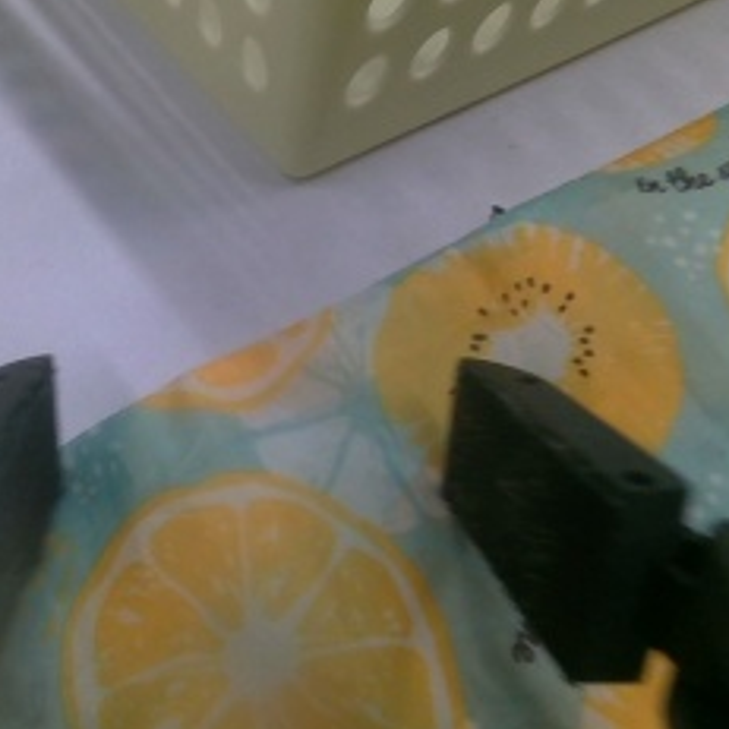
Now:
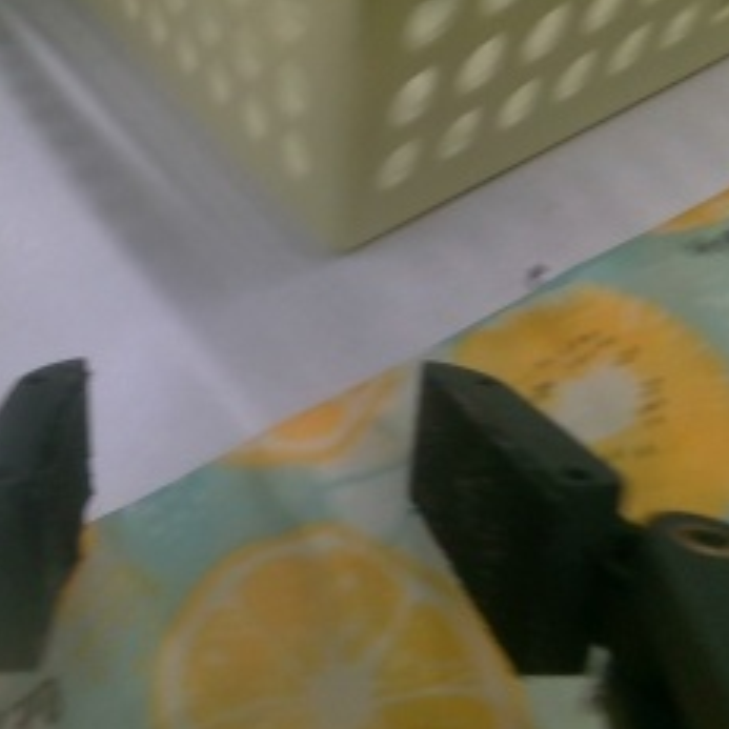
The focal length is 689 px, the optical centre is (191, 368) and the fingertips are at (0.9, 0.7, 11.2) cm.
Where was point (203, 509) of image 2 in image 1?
[122, 458]
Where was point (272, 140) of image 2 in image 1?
[230, 52]
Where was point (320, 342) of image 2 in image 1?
[262, 276]
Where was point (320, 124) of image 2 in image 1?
[286, 30]
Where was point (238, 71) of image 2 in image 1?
out of view
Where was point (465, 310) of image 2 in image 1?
[418, 245]
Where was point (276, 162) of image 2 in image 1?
[232, 78]
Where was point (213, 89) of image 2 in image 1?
out of view
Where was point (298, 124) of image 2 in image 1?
[260, 31]
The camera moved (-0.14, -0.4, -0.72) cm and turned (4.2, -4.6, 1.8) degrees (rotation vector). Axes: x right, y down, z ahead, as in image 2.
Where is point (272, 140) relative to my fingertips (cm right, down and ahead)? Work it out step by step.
In image 1: (230, 52)
Lens distortion: small
Without the rotation = (230, 52) rotated by (-4.2, 4.6, -1.8) degrees = (275, 107)
Shift in y = 107 - 140 = -33 px
Pixels from centre = 107 - 368 = -261 px
Depth = (focal length * move down - pixels from centre * move ahead) / shift = (689 * (-0.4) - (-261) * (-0.72)) / (-33) = (-275.6 - 187.92) / (-33) = -463.52 / (-33) = 14.0 cm
Right of the camera = (x - centre x) * depth / focal length = (272 - 191) * 14.0 / 689 = 1.6 cm
Down from the camera = (y - centre y) * depth / focal length = (140 - 368) * 14.0 / 689 = -4.6 cm
Offset = (right, down, depth) - fingertips = (1.6, -4.6, 14.0) - (0.9, 0.7, 11.2) = (0.7, -5.3, 2.8) cm
Between the fingers? no
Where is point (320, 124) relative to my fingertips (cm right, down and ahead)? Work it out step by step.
In image 1: (286, 30)
Lens distortion: small
Without the rotation = (286, 30) rotated by (-4.2, 4.6, -1.8) degrees = (329, 83)
Shift in y = 83 - 124 = -41 px
Pixels from centre = 83 - 368 = -285 px
Depth = (focal length * move down - pixels from centre * move ahead) / shift = (689 * (-0.4) - (-285) * (-0.72)) / (-41) = (-275.6 - 205.2) / (-41) = -480.8 / (-41) = 11.7 cm
Right of the camera = (x - centre x) * depth / focal length = (320 - 191) * 11.7 / 689 = 2.2 cm
Down from the camera = (y - centre y) * depth / focal length = (124 - 368) * 11.7 / 689 = -4.1 cm
Offset = (right, down, depth) - fingertips = (2.2, -4.1, 11.7) - (0.9, 0.7, 11.2) = (1.3, -4.8, 0.5) cm
Between the fingers? no
